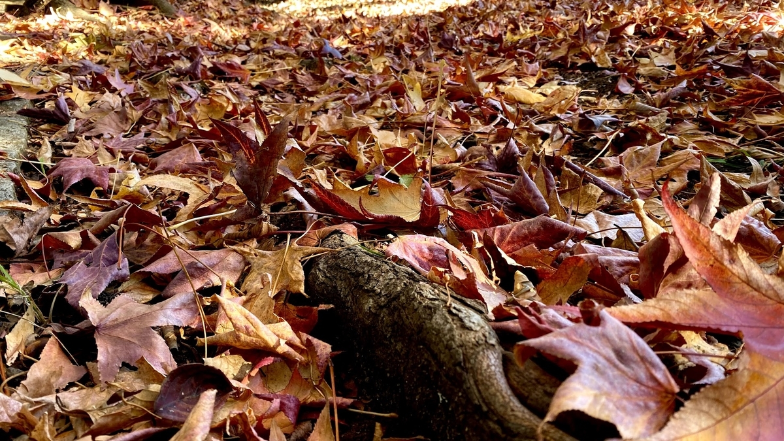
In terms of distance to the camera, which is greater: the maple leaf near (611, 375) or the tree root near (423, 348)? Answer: The farther one is the tree root.
